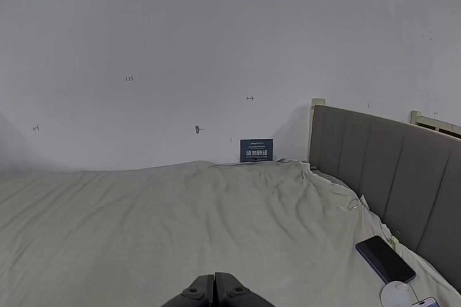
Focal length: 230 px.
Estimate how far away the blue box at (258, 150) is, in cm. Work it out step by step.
Actual span: about 17.6 cm
Edge pixels: (240, 151), (272, 150)
Apparent span = sqrt((272 - 240)^2 + (151 - 150)^2) = 32 px
Distance from the camera = focal length * actual span / apparent span = 230 * 17.6 / 32 = 126.5 cm
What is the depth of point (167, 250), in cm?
54.4
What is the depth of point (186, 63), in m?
1.06
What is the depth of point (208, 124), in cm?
117.6
